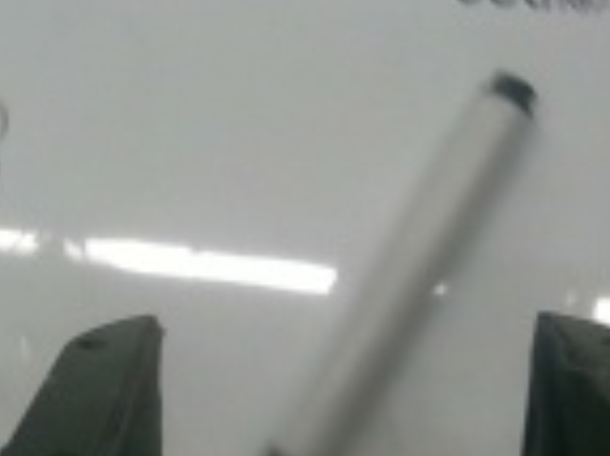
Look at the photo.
the marker located at 364,355 depth (from camera) (centimeters) ... 16.2
the spot at 339,364 depth (from camera) (centimeters) ... 16.2
the spot at 603,2 depth (from camera) (centimeters) ... 17.0
the spot at 569,215 depth (from camera) (centimeters) ... 16.4
